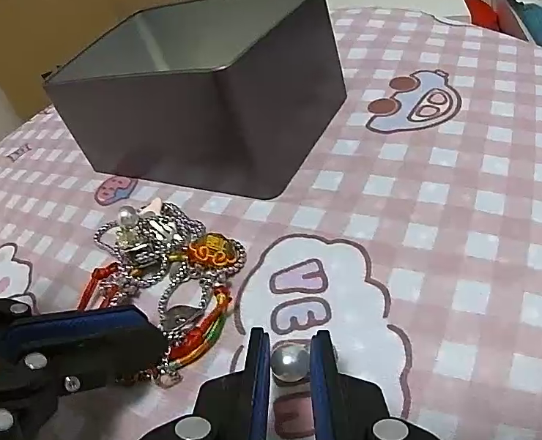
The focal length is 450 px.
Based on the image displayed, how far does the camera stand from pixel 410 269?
0.516 ft

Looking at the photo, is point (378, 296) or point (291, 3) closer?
point (378, 296)

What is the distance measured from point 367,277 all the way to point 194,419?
3.77 inches

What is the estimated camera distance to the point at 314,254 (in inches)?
6.89

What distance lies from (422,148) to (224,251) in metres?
0.102

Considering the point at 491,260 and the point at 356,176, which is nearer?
the point at 491,260

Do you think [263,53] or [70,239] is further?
[70,239]

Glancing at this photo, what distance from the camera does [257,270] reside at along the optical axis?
0.178 metres

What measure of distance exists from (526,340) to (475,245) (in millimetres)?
43

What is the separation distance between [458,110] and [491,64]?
5.6 cm

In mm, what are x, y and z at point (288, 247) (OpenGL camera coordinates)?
(7, -11, -182)

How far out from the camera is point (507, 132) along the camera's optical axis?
19.4 cm

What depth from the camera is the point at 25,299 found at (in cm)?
20.7

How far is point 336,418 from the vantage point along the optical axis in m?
0.083

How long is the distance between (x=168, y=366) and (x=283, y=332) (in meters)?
0.043

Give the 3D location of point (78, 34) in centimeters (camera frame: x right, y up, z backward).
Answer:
(-39.1, 37.6, -80.4)

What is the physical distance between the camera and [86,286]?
0.653ft

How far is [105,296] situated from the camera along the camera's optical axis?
18.7 centimetres

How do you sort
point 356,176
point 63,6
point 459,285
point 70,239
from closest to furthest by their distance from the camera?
point 459,285, point 356,176, point 70,239, point 63,6

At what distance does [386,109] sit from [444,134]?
3.8 centimetres

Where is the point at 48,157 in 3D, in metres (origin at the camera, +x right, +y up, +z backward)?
(-0.167, 0.047, -0.310)

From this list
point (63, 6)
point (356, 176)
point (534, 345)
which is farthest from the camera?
point (63, 6)

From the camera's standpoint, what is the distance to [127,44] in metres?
0.239
